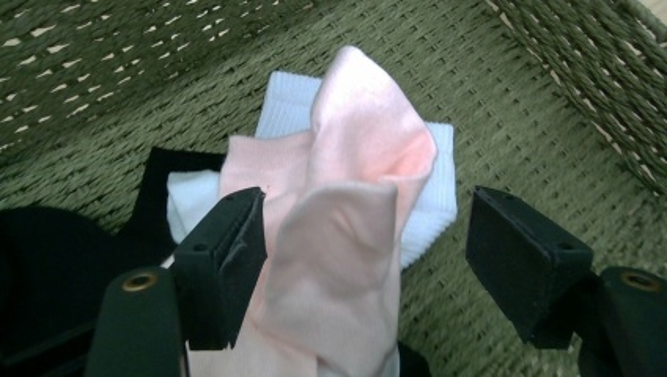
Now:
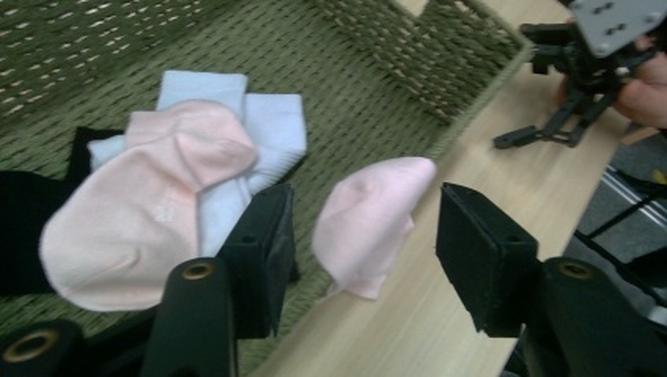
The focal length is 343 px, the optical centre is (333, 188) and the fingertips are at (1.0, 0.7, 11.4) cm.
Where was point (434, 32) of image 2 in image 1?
out of view
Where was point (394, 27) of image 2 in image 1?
[612, 39]
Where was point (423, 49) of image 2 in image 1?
[660, 79]
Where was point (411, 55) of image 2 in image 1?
[626, 84]
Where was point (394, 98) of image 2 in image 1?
[574, 140]
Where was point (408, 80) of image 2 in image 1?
[600, 117]
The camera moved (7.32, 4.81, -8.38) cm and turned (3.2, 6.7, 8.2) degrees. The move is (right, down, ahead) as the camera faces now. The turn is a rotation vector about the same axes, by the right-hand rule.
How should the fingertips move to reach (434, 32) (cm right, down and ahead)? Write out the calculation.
Same point in image 1: out of view, so can't triangulate
Estimated depth ≈ 28.3 cm
Right of the camera ≈ 8.4 cm
Down from the camera ≈ -13.1 cm
Offset = (right, down, depth) - fingertips = (8.4, -13.1, 28.3) - (1.0, 0.7, 11.4) = (7.4, -13.8, 16.9) cm
Between the fingers? no
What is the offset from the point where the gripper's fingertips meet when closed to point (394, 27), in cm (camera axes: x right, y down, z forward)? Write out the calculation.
Same point in image 1: (612, 39)
Lens distortion: small
With the camera's turn undone = (612, 39) rotated by (-3.2, -6.7, -8.2) degrees = (526, 40)
Shift in x = 526 - 394 = 132 px
Pixels from centre = 526 - 333 = 193 px
Depth = (focal length · move right - pixels from centre · move ahead) / shift = (343 · 7.32 - 193 · (-8.38)) / 132 = (2510.76 - (-1617.34)) / 132 = 4128.1 / 132 = 31.3 cm
Right of the camera ≈ 5.5 cm
Down from the camera ≈ -14.9 cm
Offset = (right, down, depth) - fingertips = (5.5, -14.9, 31.3) - (1.0, 0.7, 11.4) = (4.5, -15.6, 19.9) cm
Between the fingers? no
